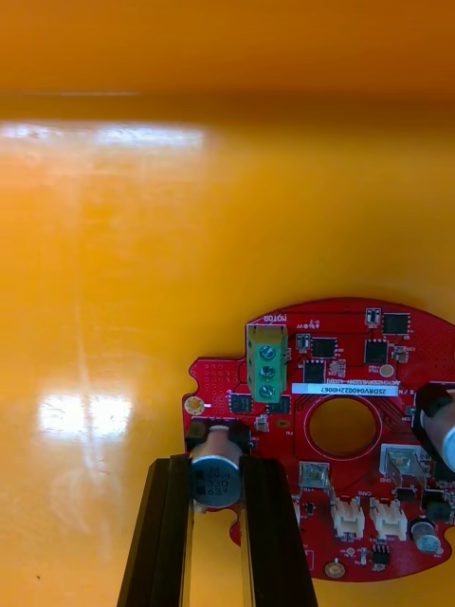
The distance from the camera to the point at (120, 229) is 10 cm.
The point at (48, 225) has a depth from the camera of 10 cm.
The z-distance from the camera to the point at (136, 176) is 10 cm.
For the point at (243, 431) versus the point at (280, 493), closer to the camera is the point at (280, 493).
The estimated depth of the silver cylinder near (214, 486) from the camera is 10 cm.
